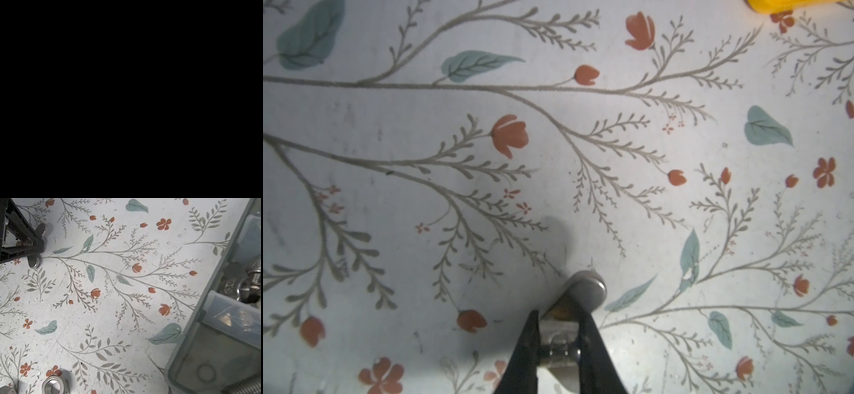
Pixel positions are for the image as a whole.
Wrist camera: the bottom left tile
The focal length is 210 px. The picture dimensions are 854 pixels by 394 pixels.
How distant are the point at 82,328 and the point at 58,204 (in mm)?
184

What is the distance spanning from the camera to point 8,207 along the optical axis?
206mm

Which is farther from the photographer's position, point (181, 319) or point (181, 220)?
point (181, 220)

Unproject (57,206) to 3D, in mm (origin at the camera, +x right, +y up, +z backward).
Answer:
(-107, 119, -302)

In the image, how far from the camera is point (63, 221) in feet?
0.949

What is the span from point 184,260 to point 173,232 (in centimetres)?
3.7

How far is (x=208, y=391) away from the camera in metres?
0.180

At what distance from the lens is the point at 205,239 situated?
0.244 m

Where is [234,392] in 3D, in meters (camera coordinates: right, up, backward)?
(0.078, -0.070, -0.166)

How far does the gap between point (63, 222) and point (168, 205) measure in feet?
0.454

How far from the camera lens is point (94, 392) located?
19.1 centimetres

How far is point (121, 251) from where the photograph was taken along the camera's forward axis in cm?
25.4

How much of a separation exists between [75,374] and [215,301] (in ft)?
0.465

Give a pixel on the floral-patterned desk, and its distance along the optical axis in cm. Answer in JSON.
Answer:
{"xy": [105, 316], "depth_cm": 22.2}

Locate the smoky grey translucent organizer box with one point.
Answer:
[182,362]

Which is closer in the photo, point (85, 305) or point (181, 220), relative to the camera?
point (85, 305)

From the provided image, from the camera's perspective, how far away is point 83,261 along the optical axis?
0.841ft

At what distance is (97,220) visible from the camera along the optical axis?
0.279 m
